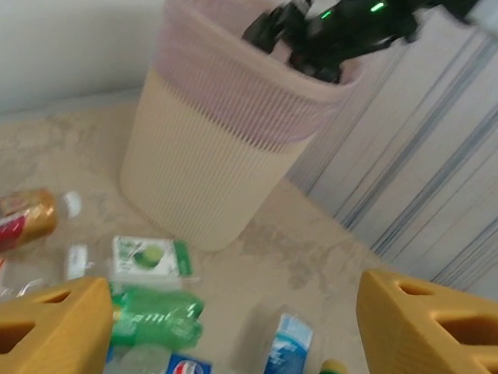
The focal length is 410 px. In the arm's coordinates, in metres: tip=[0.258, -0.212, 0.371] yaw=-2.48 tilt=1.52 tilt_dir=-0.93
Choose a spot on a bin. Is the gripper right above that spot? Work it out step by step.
Bin: pixel (212, 175)
Going straight down, the gripper lands: below the image
Offset right in the image ≈ 0.059 m
Offset up in the image ≈ 0.356 m
Image right, in the arm's axes = (cos(yaw), sin(yaw)) = (cos(-2.48), sin(-2.48)) = (-0.789, -0.614)
Image up, in the arm's axes = (-sin(yaw), cos(yaw)) = (0.614, -0.789)
Move = offset right * image right + offset up * image up = 0.059 * (-0.789, -0.614) + 0.356 * (0.614, -0.789) = (0.172, -0.317) m
New position = tip + move = (0.258, -0.212) + (0.172, -0.317) = (0.430, -0.529) m
Length of the move = sqrt(0.172^2 + (-0.317)^2) = 0.361 m
Lined up (within 0.02 m)? 0.361 >= 0.02, so no
